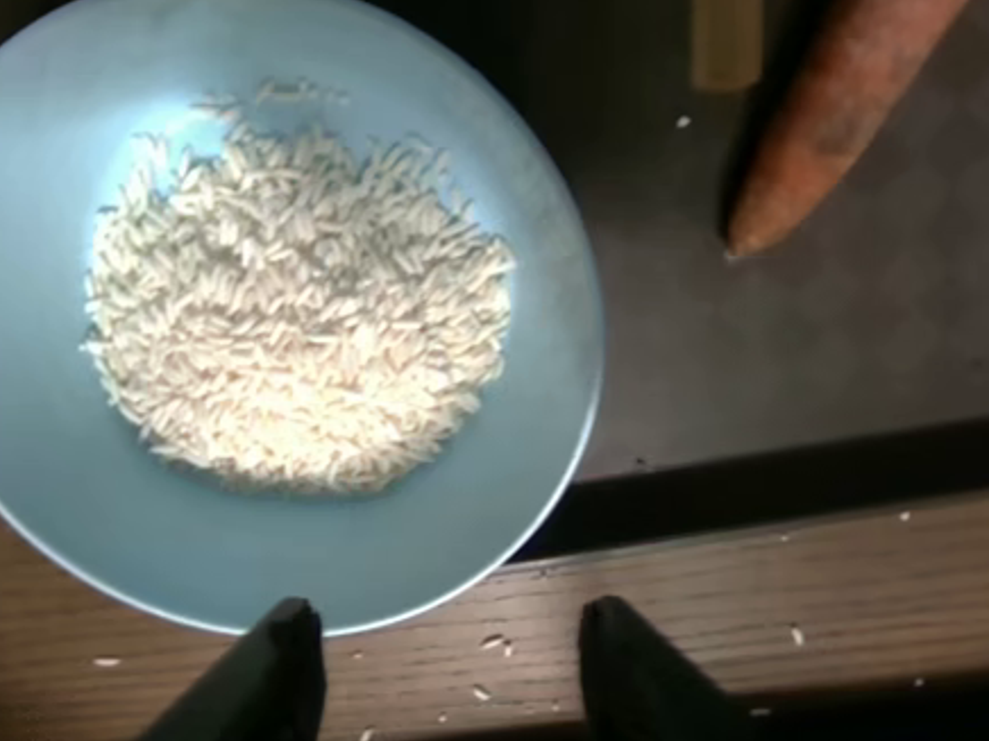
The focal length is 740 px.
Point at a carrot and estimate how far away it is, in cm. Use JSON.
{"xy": [899, 3], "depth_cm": 12.6}
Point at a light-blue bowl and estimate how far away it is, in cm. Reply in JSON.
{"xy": [198, 551], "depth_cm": 15.8}
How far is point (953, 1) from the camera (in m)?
0.125
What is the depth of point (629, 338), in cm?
17.2
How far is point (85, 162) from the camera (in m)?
0.143
